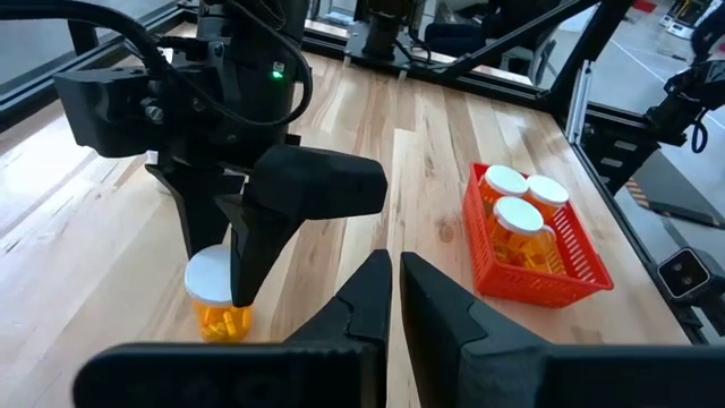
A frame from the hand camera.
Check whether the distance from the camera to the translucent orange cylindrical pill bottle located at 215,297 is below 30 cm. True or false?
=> True.
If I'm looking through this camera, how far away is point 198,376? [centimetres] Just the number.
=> 3.6
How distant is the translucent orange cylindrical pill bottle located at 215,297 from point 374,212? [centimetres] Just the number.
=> 11.2
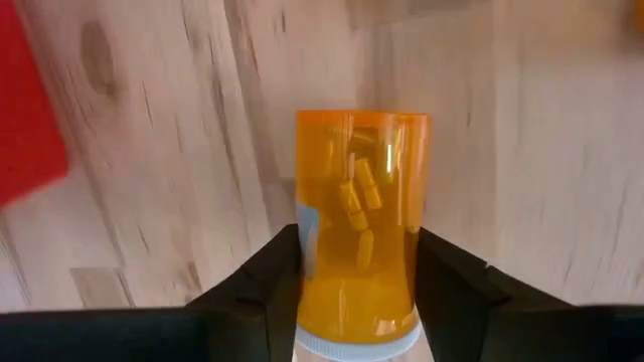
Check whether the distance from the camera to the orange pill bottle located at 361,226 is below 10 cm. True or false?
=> True.
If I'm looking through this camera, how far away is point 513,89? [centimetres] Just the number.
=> 10.1
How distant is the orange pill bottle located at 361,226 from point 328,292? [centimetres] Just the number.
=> 2.0
